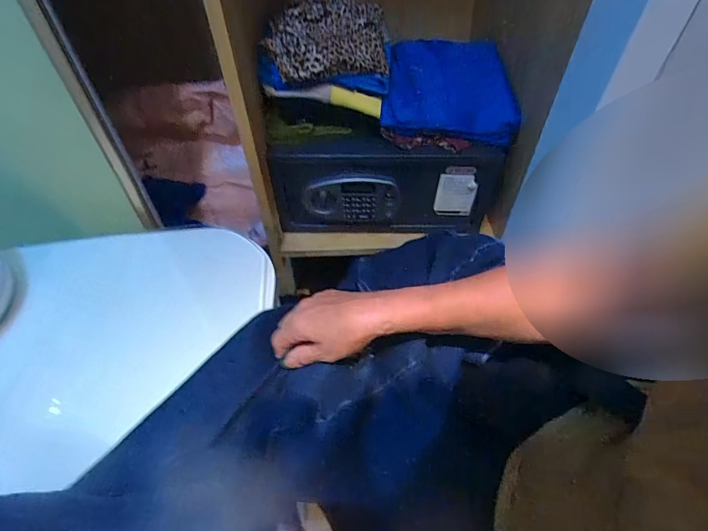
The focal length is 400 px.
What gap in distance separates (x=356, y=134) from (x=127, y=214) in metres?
0.38

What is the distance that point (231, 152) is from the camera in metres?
0.77

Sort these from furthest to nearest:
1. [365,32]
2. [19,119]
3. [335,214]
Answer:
[335,214], [365,32], [19,119]

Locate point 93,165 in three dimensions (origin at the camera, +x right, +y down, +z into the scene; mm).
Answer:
(-364, -140, 547)

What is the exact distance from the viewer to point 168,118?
70.2cm

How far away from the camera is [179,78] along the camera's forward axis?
0.66 meters

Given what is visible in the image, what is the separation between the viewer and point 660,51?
40.5 centimetres

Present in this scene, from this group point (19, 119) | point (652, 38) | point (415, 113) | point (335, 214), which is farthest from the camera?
point (335, 214)

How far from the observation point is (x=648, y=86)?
1.427ft

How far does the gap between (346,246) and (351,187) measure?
12.9cm

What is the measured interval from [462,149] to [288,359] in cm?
44.1

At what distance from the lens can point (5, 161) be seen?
1.616 feet

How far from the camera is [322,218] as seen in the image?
74.5cm

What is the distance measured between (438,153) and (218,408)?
19.42 inches

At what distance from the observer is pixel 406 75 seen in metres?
0.62

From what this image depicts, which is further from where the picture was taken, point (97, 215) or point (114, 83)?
point (114, 83)

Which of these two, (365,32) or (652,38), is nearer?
(652,38)

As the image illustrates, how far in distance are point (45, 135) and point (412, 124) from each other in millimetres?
514

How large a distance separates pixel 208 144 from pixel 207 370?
0.48 metres

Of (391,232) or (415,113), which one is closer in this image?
(415,113)

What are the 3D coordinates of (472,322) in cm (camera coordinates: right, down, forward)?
(11.2, 5.3, 38.0)

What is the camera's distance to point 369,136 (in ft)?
2.10

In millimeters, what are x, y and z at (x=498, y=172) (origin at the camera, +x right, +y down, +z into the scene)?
(245, -159, 678)
